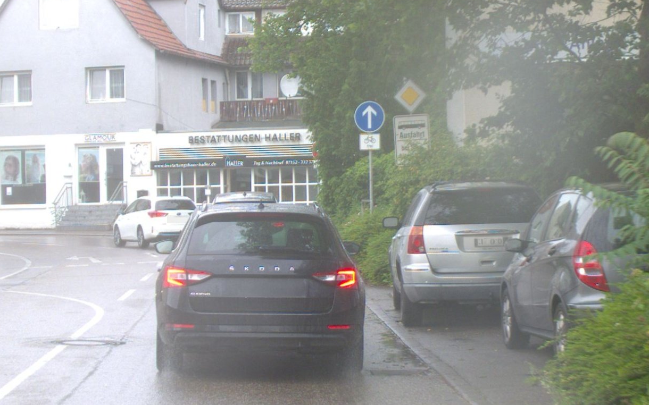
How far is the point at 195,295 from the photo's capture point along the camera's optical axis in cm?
1453

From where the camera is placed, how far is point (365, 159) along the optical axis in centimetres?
4341

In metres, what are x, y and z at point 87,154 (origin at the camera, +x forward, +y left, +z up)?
(69.84, 9.11, 1.85)

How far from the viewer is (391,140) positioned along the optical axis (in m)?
35.3

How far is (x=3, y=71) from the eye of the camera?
7092cm

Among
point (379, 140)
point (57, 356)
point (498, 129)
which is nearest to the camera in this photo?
point (57, 356)

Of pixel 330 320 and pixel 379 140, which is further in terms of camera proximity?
pixel 379 140

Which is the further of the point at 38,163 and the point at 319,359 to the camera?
the point at 38,163

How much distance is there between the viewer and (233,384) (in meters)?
14.7

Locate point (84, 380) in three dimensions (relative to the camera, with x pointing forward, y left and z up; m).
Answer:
(15.02, 1.99, -1.46)

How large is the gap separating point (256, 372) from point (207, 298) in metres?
0.96

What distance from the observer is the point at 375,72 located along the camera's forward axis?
4311cm

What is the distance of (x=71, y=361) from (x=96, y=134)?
53717mm

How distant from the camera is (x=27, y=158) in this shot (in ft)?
232

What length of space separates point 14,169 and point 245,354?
2269 inches

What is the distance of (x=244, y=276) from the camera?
14.3 metres

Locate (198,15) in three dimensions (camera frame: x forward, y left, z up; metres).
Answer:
(73.33, 5.07, 7.51)

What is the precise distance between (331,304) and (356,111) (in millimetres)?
29122

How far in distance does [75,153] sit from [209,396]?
56.8 m

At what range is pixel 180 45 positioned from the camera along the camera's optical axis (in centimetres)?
6892

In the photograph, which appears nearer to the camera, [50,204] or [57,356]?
[57,356]

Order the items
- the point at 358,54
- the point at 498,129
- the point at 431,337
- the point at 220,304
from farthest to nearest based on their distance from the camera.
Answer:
1. the point at 358,54
2. the point at 498,129
3. the point at 431,337
4. the point at 220,304

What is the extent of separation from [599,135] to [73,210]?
45.2 metres
